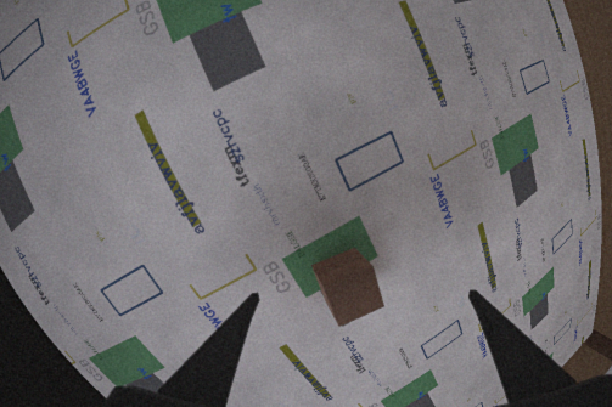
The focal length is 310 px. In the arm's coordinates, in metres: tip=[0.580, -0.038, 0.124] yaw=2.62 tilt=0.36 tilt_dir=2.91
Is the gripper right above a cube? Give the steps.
Cube: pixel (348, 286)
Going straight down, the gripper lands at: (348, 277)
Gap right in the picture ≈ 0.000 m
Gap up in the picture ≈ -0.006 m
Picture right, in the arm's axes = (cos(yaw), sin(yaw)) = (cos(2.62), sin(2.62)) = (-0.867, 0.498)
Picture up, in the arm's axes = (-sin(yaw), cos(yaw)) = (-0.498, -0.867)
Move = gap right × picture right + gap up × picture up = 0.000 × (-0.867, 0.498) + (-0.006) × (-0.498, -0.867) = (0.003, 0.005) m
Goal = tip + move = (0.580, -0.038) + (0.003, 0.005) = (0.583, -0.033) m
Length of the move = √(0.003² + 0.005²) = 0.006 m
Lined up (within 0.02 m)? 0.006 < 0.02, so yes
